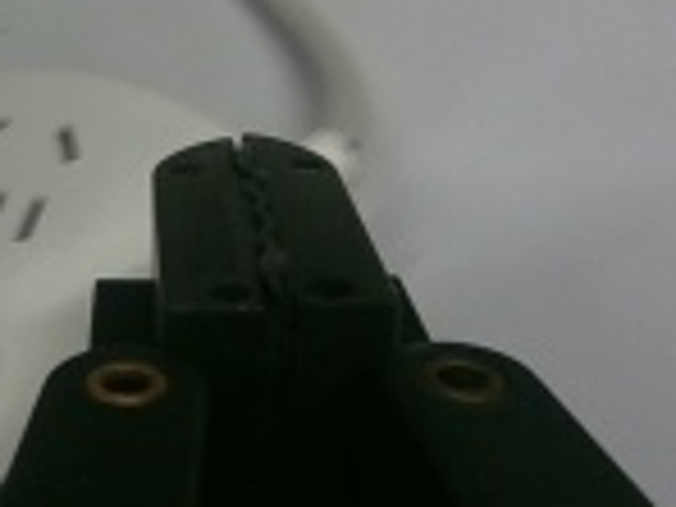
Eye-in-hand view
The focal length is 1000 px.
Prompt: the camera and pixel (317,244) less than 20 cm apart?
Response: Yes

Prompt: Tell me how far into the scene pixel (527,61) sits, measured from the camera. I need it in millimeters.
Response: Approx. 190 mm

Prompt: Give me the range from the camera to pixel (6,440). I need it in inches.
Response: Approx. 4.7 in

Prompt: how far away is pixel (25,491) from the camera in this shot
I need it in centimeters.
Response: Approx. 6.0 cm

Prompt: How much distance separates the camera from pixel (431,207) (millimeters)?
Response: Approx. 173 mm

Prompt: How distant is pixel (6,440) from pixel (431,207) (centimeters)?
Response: Approx. 8.4 cm

